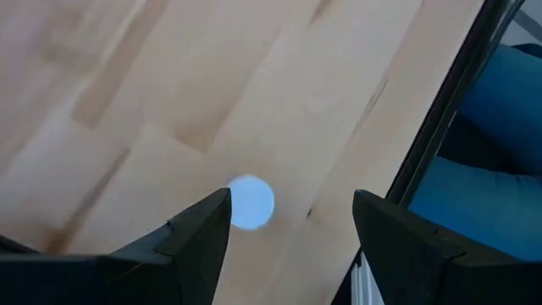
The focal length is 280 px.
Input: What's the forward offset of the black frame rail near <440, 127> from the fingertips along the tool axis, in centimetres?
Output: approximately 12.8 cm
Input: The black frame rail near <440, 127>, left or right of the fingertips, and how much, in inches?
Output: right: 5.2 in
